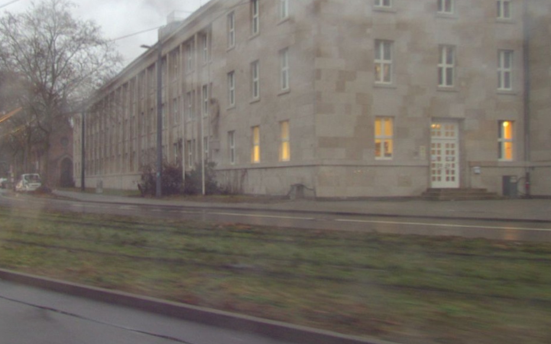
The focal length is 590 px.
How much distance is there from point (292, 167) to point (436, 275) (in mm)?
20663

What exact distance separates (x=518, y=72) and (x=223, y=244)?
25.3 m

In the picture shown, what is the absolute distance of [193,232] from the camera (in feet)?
49.8

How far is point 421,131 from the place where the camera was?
3003 cm

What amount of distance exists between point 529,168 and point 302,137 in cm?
1213

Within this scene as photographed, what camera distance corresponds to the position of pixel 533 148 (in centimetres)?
3284

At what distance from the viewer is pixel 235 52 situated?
116 ft

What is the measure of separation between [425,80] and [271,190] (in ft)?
29.5

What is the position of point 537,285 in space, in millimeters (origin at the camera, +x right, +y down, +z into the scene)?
(3176, 1366, 8180)

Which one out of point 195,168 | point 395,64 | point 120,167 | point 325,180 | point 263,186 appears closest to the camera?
point 325,180

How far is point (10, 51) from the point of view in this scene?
142 ft

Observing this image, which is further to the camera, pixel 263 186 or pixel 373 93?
pixel 263 186

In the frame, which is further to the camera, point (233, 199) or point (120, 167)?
point (120, 167)

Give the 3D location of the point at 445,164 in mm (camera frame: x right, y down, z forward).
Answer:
(8021, -393, 30997)

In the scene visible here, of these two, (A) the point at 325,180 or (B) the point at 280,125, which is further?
(B) the point at 280,125

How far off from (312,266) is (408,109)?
21.5 metres

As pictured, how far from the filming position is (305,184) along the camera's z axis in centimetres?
2810

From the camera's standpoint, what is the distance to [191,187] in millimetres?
33678

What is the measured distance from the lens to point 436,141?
101 feet

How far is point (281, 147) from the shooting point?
100 ft

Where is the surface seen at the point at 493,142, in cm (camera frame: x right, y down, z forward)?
(1051, -142, 3203)

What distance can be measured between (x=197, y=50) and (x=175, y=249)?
31.3 metres

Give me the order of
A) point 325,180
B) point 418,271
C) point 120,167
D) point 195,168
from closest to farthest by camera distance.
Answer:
1. point 418,271
2. point 325,180
3. point 195,168
4. point 120,167
